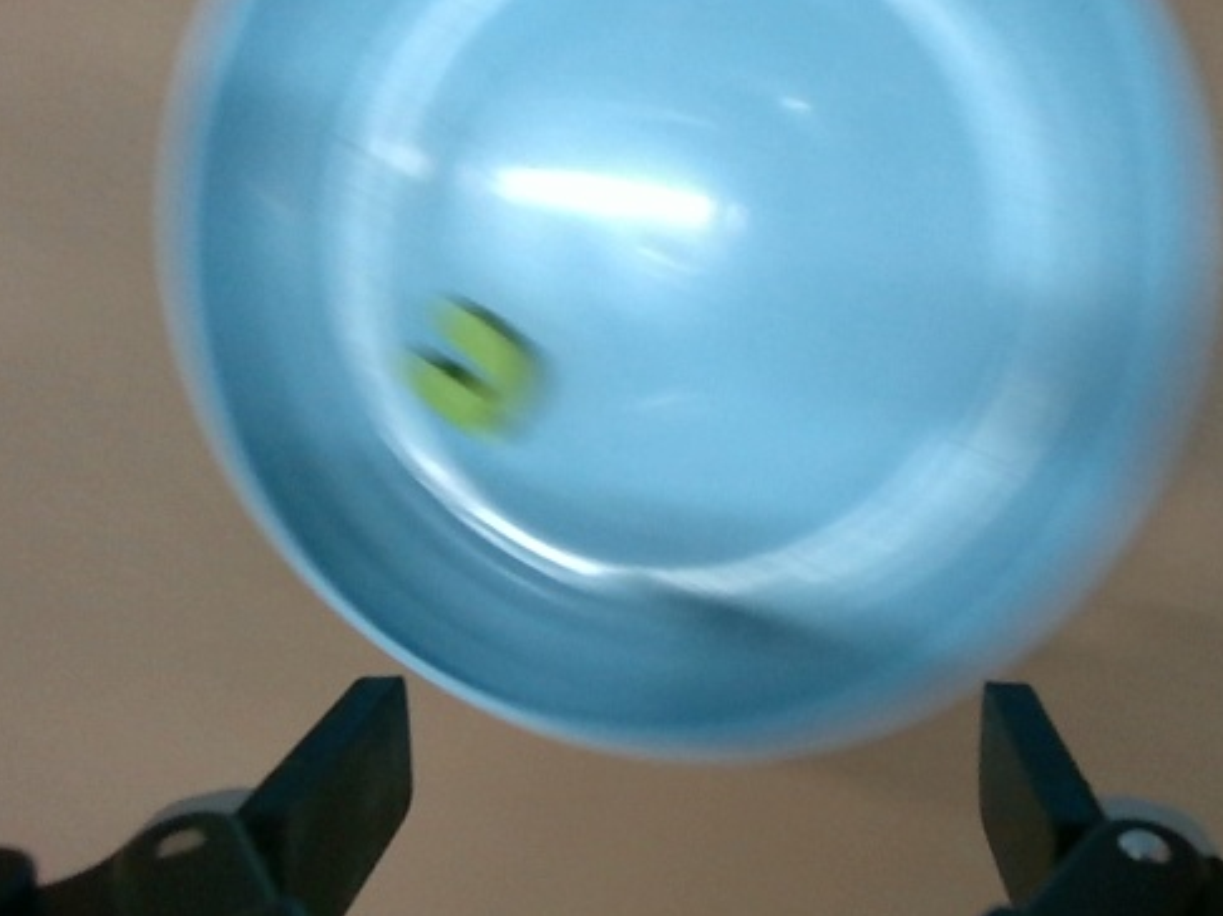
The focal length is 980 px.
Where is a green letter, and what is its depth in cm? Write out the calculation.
Position in the image: (476, 366)
Edge pixels: (446, 419), (504, 322)
Apparent span = √((504 - 446)² + (419 - 322)²) = 113 px
True span ≈ 2.5 cm
Distance = focal length × true span / apparent span = 980 × 2.5 / 113 = 21.7 cm
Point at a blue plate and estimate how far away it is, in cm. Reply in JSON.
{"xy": [1100, 132], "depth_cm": 18.6}
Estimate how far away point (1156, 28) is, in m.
0.199
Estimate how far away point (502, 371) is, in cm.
21.2
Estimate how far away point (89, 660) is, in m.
0.245
